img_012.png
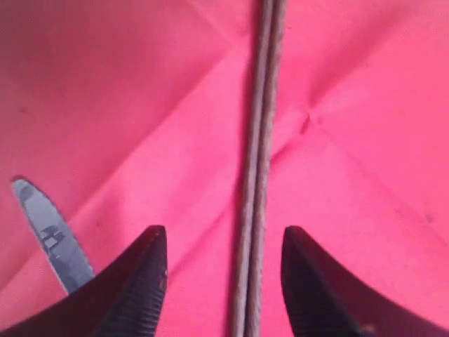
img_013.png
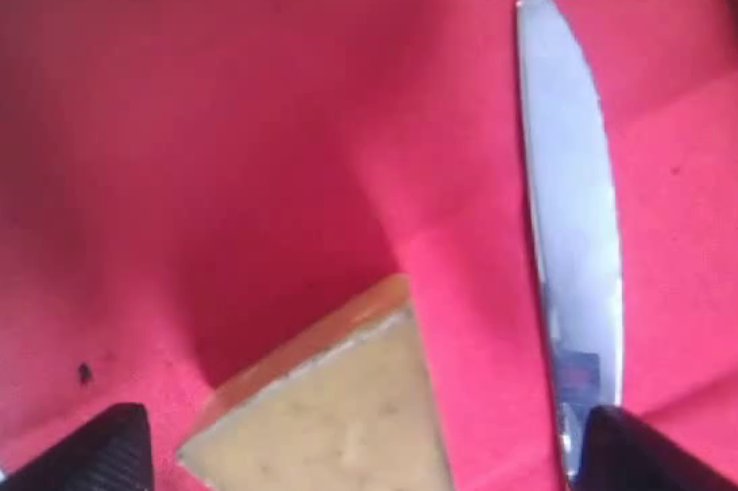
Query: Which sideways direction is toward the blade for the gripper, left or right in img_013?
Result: right
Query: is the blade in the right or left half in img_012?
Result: left
